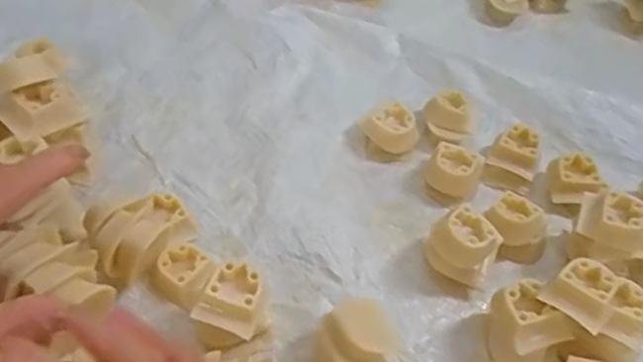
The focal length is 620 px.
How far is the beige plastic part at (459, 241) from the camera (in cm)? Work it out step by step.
Edge pixels: (469, 203), (438, 272)
Physical size ≈ 5.1 cm
Apparent size = √((469 − 438)² + (272 − 203)²) = 76 px
Distance = focal length × physical size ÷ apparent size = 620 × 5.1 ÷ 76 = 41.6 cm
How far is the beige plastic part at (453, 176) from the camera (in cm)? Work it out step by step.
Edge pixels: (464, 147), (438, 201)
Physical size ≈ 4.6 cm
Apparent size = √((464 − 438)² + (201 − 147)²) = 60 px
Distance = focal length × physical size ÷ apparent size = 620 × 4.6 ÷ 60 = 47.5 cm
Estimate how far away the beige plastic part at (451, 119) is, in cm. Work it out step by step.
Edge pixels: (450, 89), (450, 142)
Physical size ≈ 4.4 cm
Apparent size = 142 − 89 = 53 px
Distance = focal length × physical size ÷ apparent size = 620 × 4.4 ÷ 53 = 51.5 cm
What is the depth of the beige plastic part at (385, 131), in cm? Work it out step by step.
Edge pixels: (389, 101), (389, 161)
Physical size ≈ 4.8 cm
Apparent size = 161 − 101 = 60 px
Distance = focal length × physical size ÷ apparent size = 620 × 4.8 ÷ 60 = 49.6 cm
